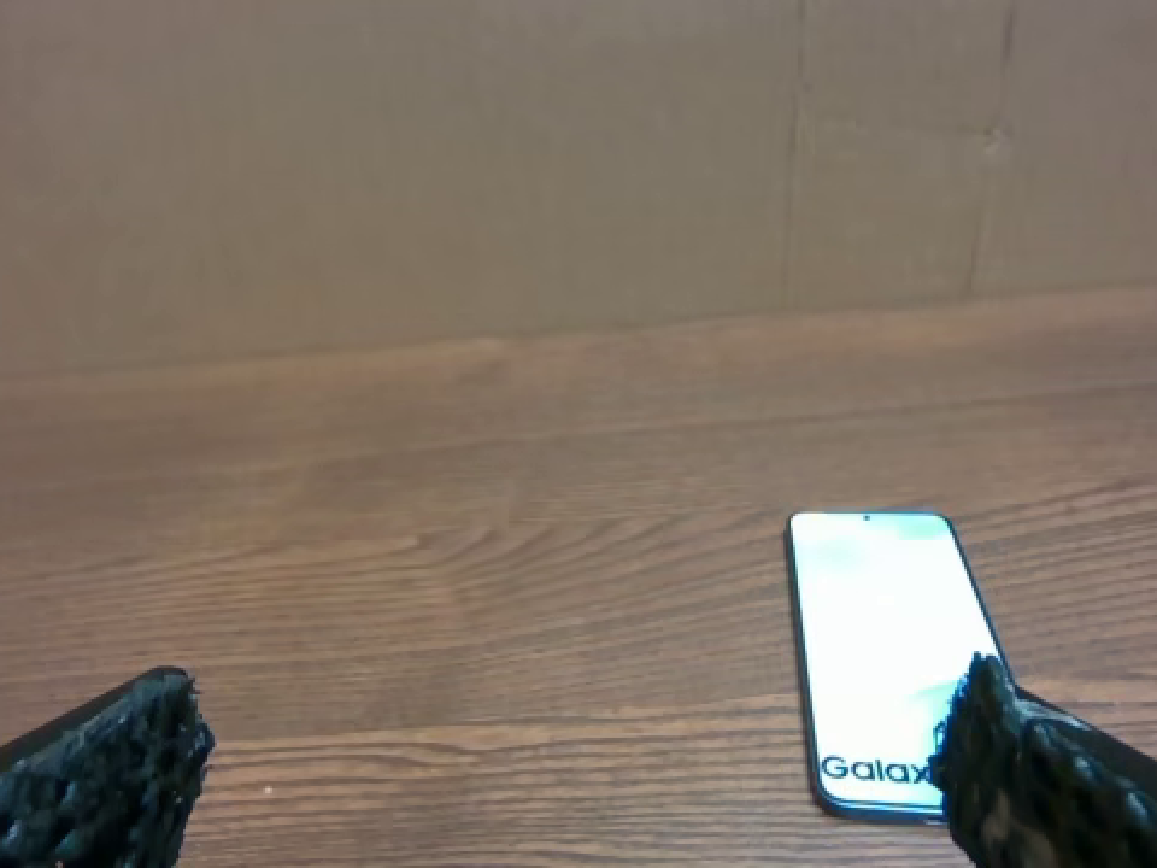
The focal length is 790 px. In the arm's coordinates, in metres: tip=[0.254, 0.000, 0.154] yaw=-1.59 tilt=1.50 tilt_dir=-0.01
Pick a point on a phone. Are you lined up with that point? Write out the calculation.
Phone: pixel (893, 628)
Where the gripper would land if lowered vertically: below the image
Offset right in the image: about 0.111 m
Offset up in the image: about 0.163 m
Image right, in the arm's axes = (cos(yaw), sin(yaw)) = (cos(-1.59), sin(-1.59)) = (-0.019, -1.000)
Image up, in the arm's axes = (-sin(yaw), cos(yaw)) = (1.000, -0.019)
Move = offset right * image right + offset up * image up = 0.111 * (-0.019, -1.000) + 0.163 * (1.000, -0.019) = (0.161, -0.114) m
New position = tip + move = (0.254, 0.000) + (0.161, -0.114) = (0.415, -0.114) m
Distance to move = sqrt(0.161^2 + (-0.114)^2) = 0.197 m
Lined up (within 0.02 m)? 0.197 >= 0.02, so no
